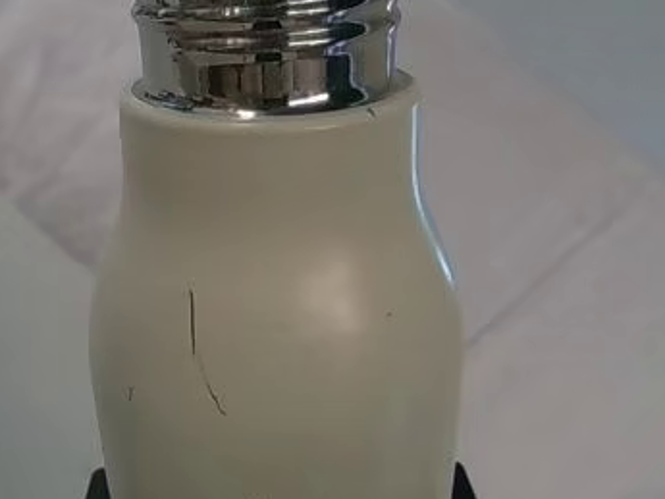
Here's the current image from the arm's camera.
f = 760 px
Of the two, the spot at (363,353) and the spot at (0,432), which is closest to the camera? Reply in plain English. Depth-wise, of the spot at (363,353) and the spot at (0,432), the nearer is the spot at (363,353).
Of the two, the spot at (253,170) and the spot at (47,420), which is closest to the camera? Reply in plain English. Depth-wise, of the spot at (253,170) and the spot at (47,420), the nearer is the spot at (253,170).
Of the two, the spot at (371,347) and the spot at (83,232), which is closest to the camera? Reply in plain English. Depth-wise, of the spot at (371,347) and the spot at (83,232), the nearer is the spot at (371,347).
Under 1000 mm from the camera, the spot at (627,16)? yes
How far is the spot at (363,353) from the spot at (47,420)? Reply in plain English. Straight-line distance, the spot at (363,353) to the spot at (47,420): 328 mm.
Estimate the distance that separates the spot at (253,170) and the spot at (371,347). Reply in plain English. Between the spot at (253,170) and the spot at (371,347), the distance is 34 mm.
